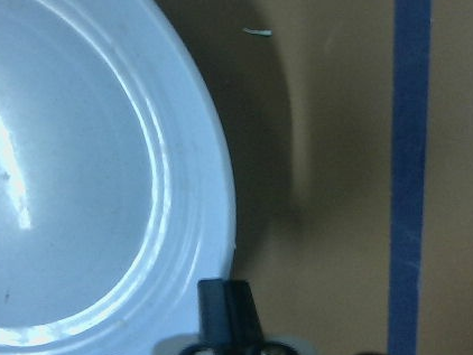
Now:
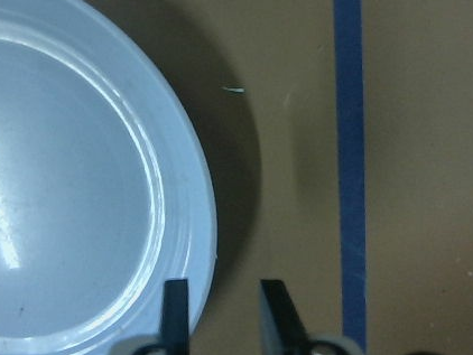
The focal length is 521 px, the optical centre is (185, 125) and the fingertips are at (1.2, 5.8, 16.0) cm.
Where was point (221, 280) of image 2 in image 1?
[240, 270]
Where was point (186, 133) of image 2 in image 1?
[196, 91]
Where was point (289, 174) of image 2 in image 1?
[328, 140]
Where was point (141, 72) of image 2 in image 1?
[137, 11]
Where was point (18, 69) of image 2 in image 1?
out of view
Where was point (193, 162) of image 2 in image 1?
[205, 128]
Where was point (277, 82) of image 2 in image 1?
[315, 21]
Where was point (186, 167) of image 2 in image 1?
[196, 133]
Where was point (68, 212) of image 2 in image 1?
[55, 185]
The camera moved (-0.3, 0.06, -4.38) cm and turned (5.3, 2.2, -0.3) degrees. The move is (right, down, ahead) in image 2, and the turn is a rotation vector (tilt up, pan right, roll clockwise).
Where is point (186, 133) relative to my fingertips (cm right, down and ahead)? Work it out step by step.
Match in image 1: (196, 91)
Lens distortion: small
Corrected for the turn = (196, 91) rotated by (-5.3, -2.2, 0.3) degrees = (176, 139)
Shift in x = 176 - 186 = -10 px
Pixels from centre = 176 - 185 = -9 px
Depth = (focal length × move right - pixels from centre × move ahead) / shift = (521 × (-0.3) - (-9) × (-4.38)) / (-10) = (-156.3 - 39.42) / (-10) = -195.72 / (-10) = 19.6 cm
Right of the camera = (x - centre x) × depth / focal length = (186 - 185) × 19.6 / 521 = 0.0 cm
Down from the camera = (y - centre y) × depth / focal length = (133 - 125) × 19.6 / 521 = 0.3 cm
From the fingertips = (right, down, depth) - fingertips = (0.0, 0.3, 19.6) - (1.2, 5.8, 16.0) = (-1.2, -5.5, 3.6) cm
Would the fingertips close on that exact spot? no
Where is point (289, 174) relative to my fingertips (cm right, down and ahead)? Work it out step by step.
Match in image 1: (328, 140)
Lens distortion: small
Corrected for the turn = (328, 140) rotated by (-5.3, -2.2, 0.3) degrees = (307, 189)
Shift in x = 307 - 289 = 18 px
Pixels from centre = 307 - 185 = 122 px
Depth = (focal length × move right - pixels from centre × move ahead) / shift = (521 × (-0.3) - 122 × (-4.38)) / 18 = (-156.3 - (-534.36)) / 18 = 378.06 / 18 = 21.0 cm
Right of the camera = (x - centre x) × depth / focal length = (289 - 185) × 21.0 / 521 = 4.2 cm
Down from the camera = (y - centre y) × depth / focal length = (174 - 125) × 21.0 / 521 = 2.0 cm
From the fingertips = (right, down, depth) - fingertips = (4.2, 2.0, 21.0) - (1.2, 5.8, 16.0) = (3.0, -3.8, 5.0) cm
Would the fingertips close on that exact spot? no
